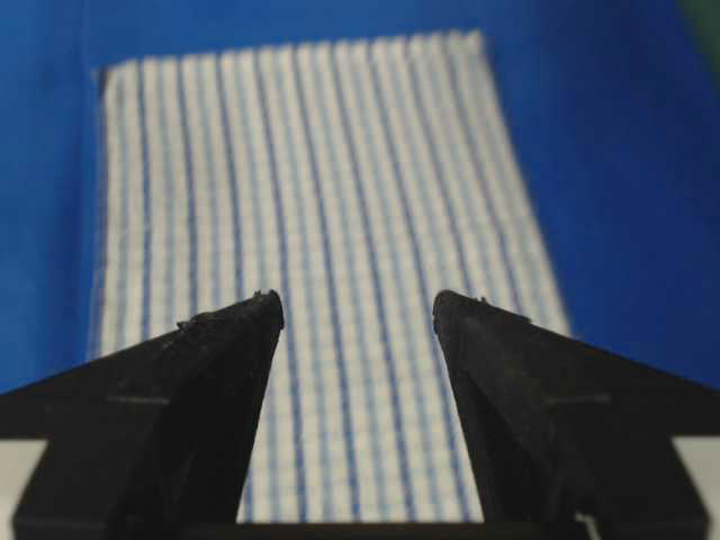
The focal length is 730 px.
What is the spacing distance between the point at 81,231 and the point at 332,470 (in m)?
0.21

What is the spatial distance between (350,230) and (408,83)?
0.13 metres

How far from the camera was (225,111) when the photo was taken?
48.7 centimetres

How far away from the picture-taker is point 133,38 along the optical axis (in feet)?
1.69

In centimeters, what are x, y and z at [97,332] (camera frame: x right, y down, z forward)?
(-14.4, 2.9, 40.8)

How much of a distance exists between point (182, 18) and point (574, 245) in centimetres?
31.8

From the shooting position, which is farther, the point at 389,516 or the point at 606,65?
the point at 606,65

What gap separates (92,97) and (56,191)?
3.07 inches

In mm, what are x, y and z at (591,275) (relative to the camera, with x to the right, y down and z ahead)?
(143, -3, 444)

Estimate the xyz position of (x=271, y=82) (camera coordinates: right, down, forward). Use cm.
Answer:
(-5.8, -13.6, 50.2)

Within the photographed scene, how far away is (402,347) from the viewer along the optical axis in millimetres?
414

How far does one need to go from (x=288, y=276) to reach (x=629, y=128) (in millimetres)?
258

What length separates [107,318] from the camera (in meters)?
0.41

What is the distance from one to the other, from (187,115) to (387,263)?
0.17 m

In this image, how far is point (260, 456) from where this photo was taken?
37.9 cm

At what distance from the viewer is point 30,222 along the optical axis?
439mm

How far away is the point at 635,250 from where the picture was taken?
1.491 feet

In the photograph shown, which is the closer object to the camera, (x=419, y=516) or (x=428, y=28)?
(x=419, y=516)

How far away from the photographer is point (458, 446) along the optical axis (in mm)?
388

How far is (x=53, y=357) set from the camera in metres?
0.40
